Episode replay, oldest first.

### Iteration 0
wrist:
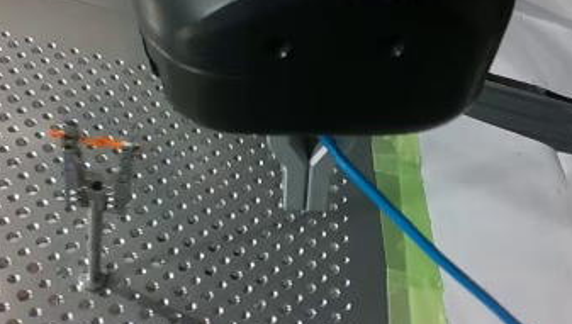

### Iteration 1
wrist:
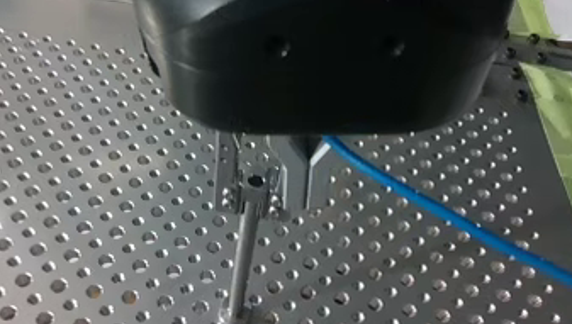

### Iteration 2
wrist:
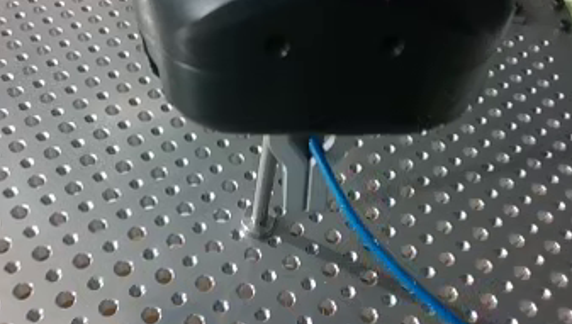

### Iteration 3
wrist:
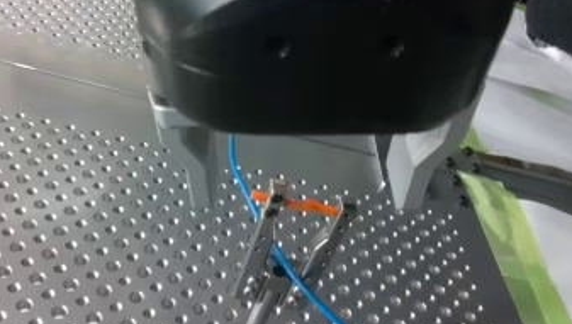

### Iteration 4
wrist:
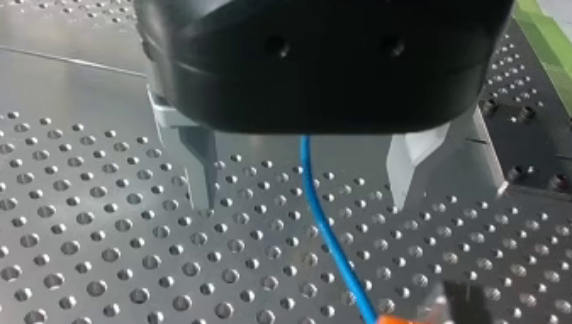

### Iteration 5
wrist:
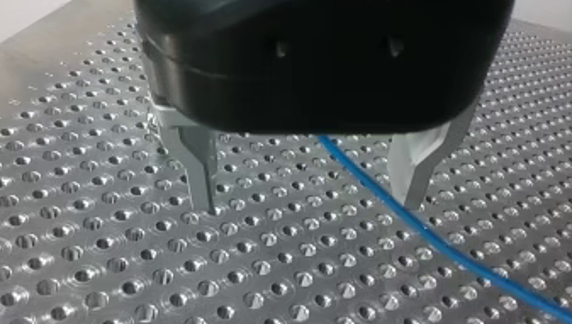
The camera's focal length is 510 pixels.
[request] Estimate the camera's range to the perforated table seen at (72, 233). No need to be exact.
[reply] around 23 centimetres
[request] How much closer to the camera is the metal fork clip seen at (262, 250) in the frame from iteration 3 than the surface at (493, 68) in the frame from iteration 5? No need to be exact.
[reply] 34 centimetres
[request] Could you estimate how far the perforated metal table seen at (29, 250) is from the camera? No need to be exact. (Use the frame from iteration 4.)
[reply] around 25 centimetres
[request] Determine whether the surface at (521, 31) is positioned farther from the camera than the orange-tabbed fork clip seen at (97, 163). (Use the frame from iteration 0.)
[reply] yes
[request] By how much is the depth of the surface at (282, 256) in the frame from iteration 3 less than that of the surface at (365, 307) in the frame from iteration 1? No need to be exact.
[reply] 9 centimetres
